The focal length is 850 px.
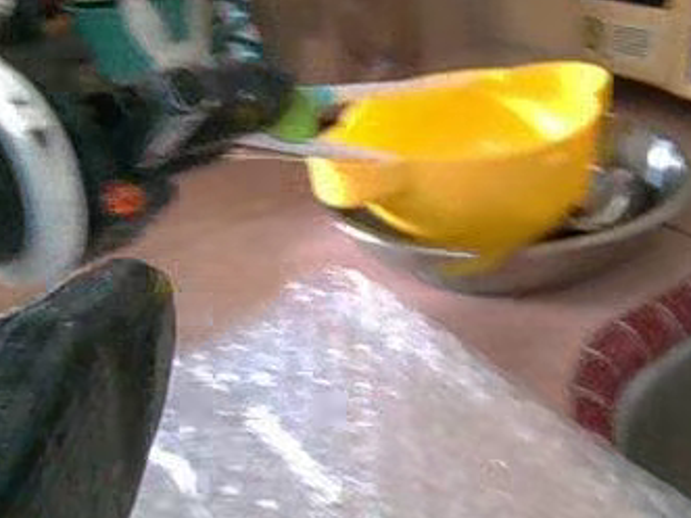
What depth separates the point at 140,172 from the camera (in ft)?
0.804

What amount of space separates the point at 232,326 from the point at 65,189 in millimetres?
124

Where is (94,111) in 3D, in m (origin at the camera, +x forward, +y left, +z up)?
(0.239, 0.071, 0.042)

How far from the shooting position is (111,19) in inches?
18.21

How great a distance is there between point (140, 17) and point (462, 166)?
0.234 meters

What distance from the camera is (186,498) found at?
0.767 feet

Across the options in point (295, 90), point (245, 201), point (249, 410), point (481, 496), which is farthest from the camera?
point (245, 201)

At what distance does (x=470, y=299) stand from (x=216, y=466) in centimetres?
12.5

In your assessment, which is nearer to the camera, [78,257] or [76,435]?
[76,435]

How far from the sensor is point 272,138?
297 millimetres

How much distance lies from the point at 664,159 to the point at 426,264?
0.386ft

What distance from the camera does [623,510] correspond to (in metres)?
0.199

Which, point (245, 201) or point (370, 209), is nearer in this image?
point (370, 209)

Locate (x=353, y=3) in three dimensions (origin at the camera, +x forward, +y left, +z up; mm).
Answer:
(469, -4, 144)

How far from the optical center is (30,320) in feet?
0.258

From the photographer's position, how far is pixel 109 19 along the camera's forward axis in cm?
46.3

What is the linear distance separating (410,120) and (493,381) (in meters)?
0.170

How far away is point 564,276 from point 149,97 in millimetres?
168

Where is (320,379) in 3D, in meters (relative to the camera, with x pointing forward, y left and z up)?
(0.272, 0.008, -0.039)

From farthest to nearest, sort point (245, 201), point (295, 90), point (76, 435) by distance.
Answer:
point (245, 201), point (295, 90), point (76, 435)

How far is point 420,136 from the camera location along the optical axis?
15.42 inches

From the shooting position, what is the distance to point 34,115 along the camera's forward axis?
8.77 inches

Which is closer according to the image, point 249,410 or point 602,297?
point 249,410
